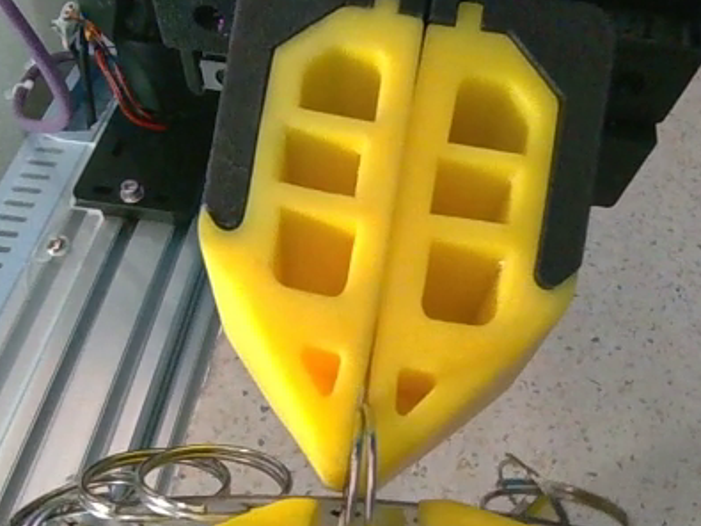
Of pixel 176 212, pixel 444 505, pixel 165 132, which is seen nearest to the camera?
pixel 444 505

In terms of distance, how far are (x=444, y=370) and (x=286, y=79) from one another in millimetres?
44

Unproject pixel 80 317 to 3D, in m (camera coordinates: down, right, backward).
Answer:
(0.028, -0.138, -0.357)

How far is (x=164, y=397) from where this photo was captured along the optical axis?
33.2 centimetres

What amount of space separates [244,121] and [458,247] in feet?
0.110

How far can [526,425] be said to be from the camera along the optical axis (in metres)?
0.328

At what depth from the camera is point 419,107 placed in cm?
9.4

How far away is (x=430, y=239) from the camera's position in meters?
0.091

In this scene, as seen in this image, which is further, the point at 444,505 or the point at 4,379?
the point at 4,379

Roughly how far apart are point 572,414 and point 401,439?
0.877ft

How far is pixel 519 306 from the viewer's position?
0.090m

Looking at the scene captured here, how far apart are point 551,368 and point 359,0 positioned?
11.08 inches

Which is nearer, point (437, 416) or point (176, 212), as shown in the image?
point (437, 416)

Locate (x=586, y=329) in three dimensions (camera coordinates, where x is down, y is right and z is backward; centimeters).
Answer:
(3.5, 12.3, -36.0)

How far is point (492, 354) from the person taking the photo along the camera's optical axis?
3.54 inches

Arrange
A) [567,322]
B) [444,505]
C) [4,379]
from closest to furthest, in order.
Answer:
[444,505] < [4,379] < [567,322]

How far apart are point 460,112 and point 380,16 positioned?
0.017 metres

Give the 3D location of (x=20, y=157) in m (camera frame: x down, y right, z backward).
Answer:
(-0.064, -0.201, -0.424)

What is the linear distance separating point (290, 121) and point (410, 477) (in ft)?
0.816

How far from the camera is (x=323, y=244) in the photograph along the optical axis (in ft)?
0.310

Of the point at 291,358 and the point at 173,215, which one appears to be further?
the point at 173,215

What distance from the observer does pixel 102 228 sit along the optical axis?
39.3 centimetres

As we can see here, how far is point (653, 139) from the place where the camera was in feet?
0.457
